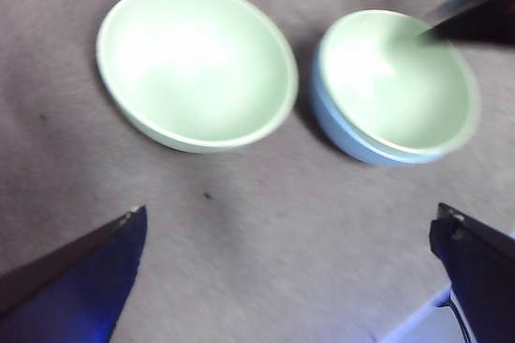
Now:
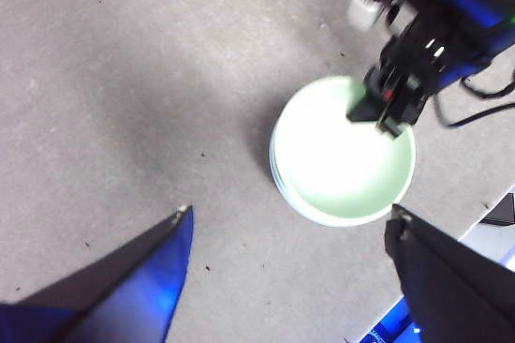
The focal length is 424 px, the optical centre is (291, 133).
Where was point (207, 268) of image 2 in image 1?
[207, 196]
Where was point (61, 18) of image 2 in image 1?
out of view
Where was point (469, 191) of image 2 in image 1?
[510, 197]
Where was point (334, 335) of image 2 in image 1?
[359, 325]
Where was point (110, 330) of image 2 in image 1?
on the gripper
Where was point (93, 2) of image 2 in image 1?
out of view
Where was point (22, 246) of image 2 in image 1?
out of view
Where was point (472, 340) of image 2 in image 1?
on the gripper
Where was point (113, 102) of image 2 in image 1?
out of view
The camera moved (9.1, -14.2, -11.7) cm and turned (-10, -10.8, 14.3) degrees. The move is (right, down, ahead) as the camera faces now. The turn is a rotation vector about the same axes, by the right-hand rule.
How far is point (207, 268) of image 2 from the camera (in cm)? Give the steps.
Match in image 1: (207, 196)
Lens distortion: small
With the camera's turn undone = (207, 196) rotated by (10, 10.8, -14.3) degrees = (296, 130)
Shift in y = 130 - 268 = -138 px
Pixels from centre = 130 - 133 = -3 px
Depth = (focal length * move down - pixels from centre * move ahead) / shift = (424 * (-14.2) - (-3) * (-11.7)) / (-138) = (-6020.8 - 35.1) / (-138) = -6055.9 / (-138) = 43.9 cm
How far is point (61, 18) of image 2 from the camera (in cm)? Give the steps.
Match in image 1: out of view, so can't triangulate
Depth ~ 52.7 cm
